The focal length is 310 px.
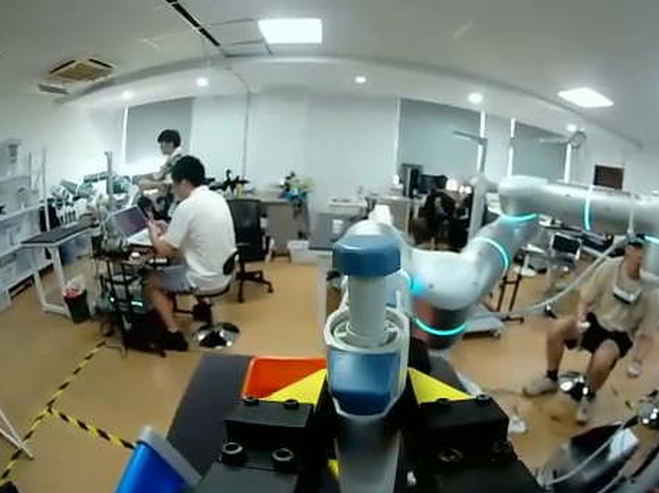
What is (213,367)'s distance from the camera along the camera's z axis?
0.724 meters

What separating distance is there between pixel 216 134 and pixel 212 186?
1231 mm

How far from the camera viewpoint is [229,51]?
2947mm

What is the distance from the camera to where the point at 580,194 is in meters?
0.481

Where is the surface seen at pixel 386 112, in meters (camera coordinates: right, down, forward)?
(0.951, -2.368, 4.957)

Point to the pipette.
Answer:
[363, 331]

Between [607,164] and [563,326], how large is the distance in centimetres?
582.7

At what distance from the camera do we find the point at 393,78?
12.109 feet

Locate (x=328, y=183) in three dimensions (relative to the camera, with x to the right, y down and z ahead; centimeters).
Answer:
(-2.2, -108.6, 518.4)

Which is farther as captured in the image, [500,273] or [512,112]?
[512,112]

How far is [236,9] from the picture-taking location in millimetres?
1941

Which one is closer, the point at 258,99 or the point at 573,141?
the point at 573,141

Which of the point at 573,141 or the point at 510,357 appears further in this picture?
the point at 573,141

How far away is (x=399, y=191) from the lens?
5.299 metres

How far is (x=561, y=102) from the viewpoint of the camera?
324.4 cm

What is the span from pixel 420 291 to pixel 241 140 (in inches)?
204.16

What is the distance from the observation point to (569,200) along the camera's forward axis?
0.505 meters

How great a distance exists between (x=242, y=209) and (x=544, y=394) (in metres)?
3.202
